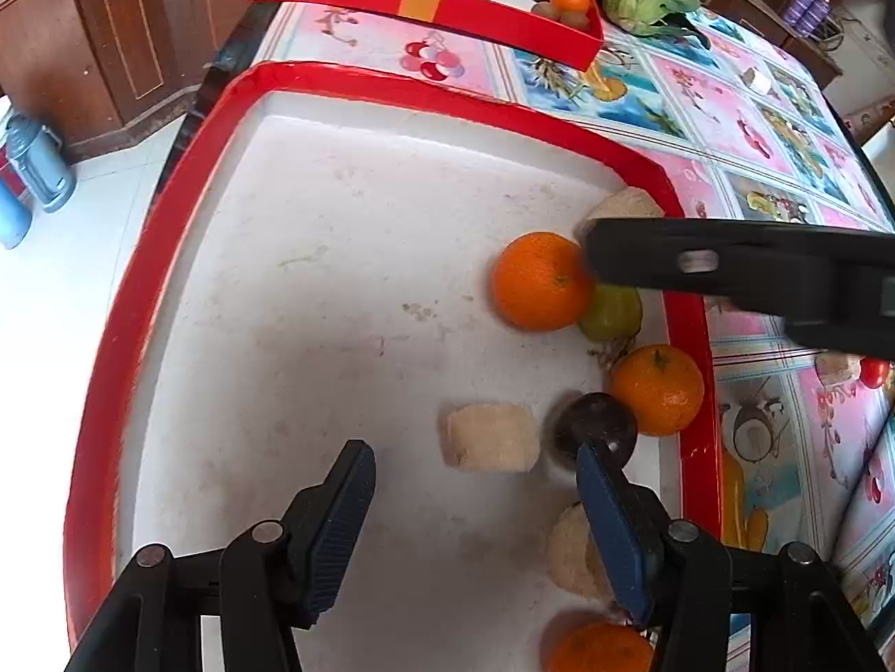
1. What's the physical length of the pale peeled chunk seen at (486,437)?
approximately 2.8 cm
2. Give your best guess for how wide the pale peeled chunk seen at (486,437) is.
approximately 2.0 cm
3. What's the 3D distance the pale peeled chunk seen at (486,437) to the red-rimmed white tray seen at (297,306)?
approximately 7.8 cm
